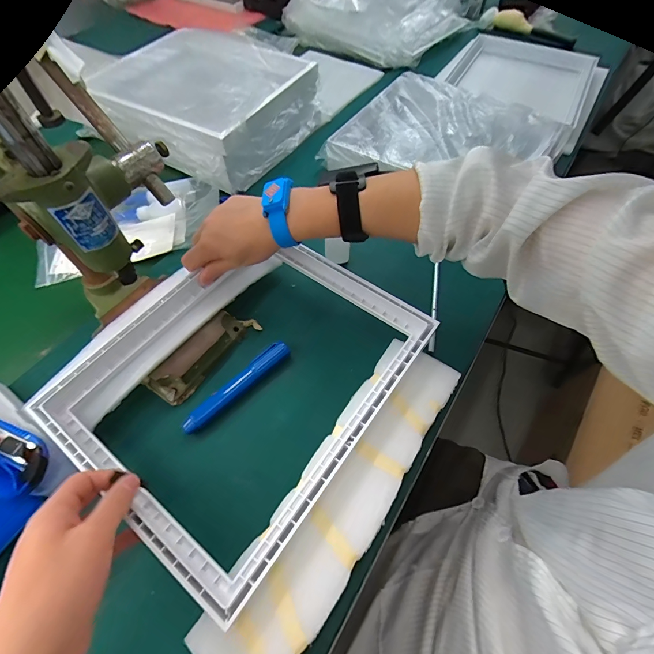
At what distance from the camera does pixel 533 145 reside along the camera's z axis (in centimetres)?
63.1

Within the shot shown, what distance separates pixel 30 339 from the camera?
2.182 feet

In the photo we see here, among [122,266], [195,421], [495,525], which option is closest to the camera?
[122,266]

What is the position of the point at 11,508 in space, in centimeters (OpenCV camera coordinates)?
(-28.7, 16.5, 31.8)

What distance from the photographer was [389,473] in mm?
329

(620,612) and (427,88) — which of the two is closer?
(620,612)

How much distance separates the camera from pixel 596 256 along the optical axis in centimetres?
24.6

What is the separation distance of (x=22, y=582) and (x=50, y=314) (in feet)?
1.99

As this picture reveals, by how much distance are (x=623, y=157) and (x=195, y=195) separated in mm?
1639

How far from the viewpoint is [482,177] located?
300 mm

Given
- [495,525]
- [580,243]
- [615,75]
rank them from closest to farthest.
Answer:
[580,243], [495,525], [615,75]

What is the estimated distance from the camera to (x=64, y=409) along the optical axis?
347 millimetres

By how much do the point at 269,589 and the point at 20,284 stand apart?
0.67m

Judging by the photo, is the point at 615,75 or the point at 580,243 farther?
the point at 615,75

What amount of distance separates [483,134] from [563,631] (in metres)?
0.63

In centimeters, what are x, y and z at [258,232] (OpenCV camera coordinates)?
(-7.1, -9.9, 36.4)

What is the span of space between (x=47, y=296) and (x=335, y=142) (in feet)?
1.94

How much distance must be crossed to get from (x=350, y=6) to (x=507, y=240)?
2.887ft

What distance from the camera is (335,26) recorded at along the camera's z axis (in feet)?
2.57

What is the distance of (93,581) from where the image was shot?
21.4 centimetres

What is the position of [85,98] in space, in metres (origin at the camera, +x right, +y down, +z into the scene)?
(-0.202, -0.190, 0.292)

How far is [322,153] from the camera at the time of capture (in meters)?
0.58
